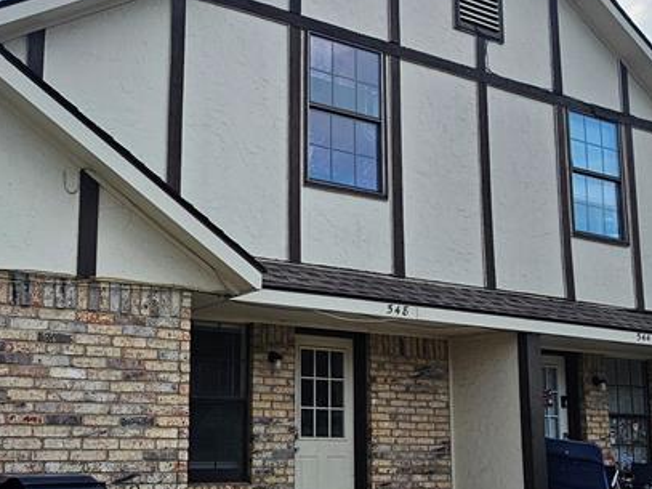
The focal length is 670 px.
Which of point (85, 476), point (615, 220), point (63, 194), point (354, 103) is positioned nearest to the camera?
point (85, 476)

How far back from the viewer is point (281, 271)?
650 cm

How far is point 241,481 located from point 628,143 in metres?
7.39

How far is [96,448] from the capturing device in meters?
4.51

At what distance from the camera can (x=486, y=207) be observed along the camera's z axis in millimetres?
8771

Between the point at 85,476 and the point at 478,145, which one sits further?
the point at 478,145

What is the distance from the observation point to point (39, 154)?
4.61 meters

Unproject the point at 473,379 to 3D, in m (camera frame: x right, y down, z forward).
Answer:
(1.66, 1.65, 8.54)

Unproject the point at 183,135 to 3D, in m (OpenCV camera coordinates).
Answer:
(-1.45, -1.07, 6.57)

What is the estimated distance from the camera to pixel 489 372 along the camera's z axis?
8.40 meters

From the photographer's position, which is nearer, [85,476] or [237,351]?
[85,476]

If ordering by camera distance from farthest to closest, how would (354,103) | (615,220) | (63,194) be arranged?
(615,220), (354,103), (63,194)

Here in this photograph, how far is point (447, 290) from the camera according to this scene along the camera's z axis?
786 centimetres

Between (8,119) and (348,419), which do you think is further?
(348,419)

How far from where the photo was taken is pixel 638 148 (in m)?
10.9

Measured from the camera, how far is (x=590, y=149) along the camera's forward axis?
405 inches

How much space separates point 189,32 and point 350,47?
2.10m

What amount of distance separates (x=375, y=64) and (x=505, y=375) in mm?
3896

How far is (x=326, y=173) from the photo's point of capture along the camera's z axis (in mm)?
7594

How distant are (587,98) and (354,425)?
18.7 feet

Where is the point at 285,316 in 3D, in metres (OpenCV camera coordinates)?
(-0.47, 0.76, 7.02)

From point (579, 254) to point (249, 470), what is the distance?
5290 mm

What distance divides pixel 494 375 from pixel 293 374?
243 cm
